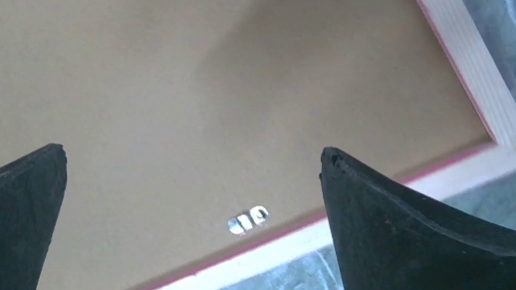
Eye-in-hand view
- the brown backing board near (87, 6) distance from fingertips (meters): 0.135
